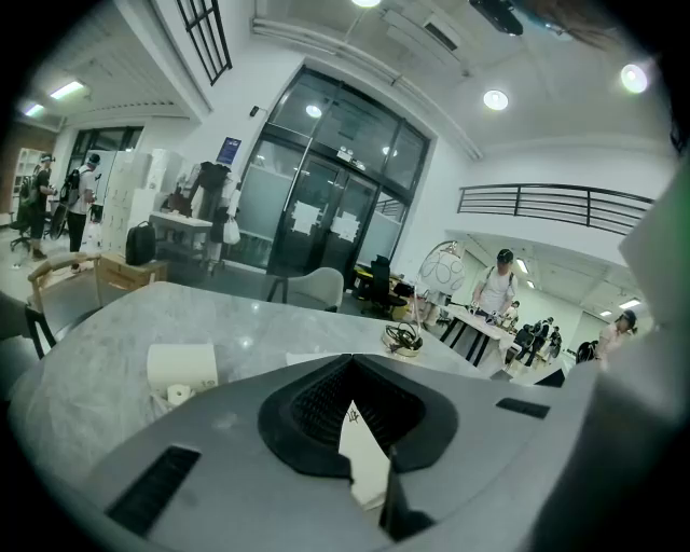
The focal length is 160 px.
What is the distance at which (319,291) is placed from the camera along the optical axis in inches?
49.64

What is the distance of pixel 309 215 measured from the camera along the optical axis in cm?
294.3

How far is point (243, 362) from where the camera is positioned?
0.871 ft

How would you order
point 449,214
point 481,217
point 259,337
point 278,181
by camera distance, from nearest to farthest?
point 259,337 < point 278,181 < point 481,217 < point 449,214

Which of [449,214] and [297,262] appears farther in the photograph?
[449,214]

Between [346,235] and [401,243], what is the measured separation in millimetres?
1294

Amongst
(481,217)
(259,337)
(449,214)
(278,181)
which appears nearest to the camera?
(259,337)

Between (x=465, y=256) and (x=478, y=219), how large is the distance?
1521 mm

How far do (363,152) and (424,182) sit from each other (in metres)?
1.529

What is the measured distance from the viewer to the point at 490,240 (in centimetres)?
322.3

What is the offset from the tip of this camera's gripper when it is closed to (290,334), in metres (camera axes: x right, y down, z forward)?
(-0.168, 0.107, 0.305)

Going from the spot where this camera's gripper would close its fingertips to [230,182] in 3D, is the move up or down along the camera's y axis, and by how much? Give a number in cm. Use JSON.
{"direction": "up", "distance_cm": 139.9}

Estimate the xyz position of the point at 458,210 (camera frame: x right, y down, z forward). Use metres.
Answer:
(2.918, -1.744, 3.723)

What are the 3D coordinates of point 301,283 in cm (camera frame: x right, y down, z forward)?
(-37.8, 5.6, 125.5)

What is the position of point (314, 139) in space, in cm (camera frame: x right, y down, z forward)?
(-66.6, -258.9, 253.2)

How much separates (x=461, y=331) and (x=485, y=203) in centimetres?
336.1

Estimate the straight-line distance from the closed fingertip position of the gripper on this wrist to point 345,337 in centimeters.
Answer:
41.6

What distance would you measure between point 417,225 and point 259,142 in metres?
3.638

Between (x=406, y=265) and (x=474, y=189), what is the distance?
279.0 cm

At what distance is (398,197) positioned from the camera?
348.5 cm

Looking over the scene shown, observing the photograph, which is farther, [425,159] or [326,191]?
[425,159]

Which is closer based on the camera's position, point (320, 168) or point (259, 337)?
point (259, 337)

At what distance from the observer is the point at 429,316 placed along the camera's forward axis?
3198 mm

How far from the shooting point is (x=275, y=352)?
33.2cm

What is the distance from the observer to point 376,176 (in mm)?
3085

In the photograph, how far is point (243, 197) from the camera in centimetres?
244.1

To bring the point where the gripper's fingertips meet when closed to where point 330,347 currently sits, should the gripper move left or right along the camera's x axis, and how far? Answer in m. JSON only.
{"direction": "left", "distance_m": 0.060}
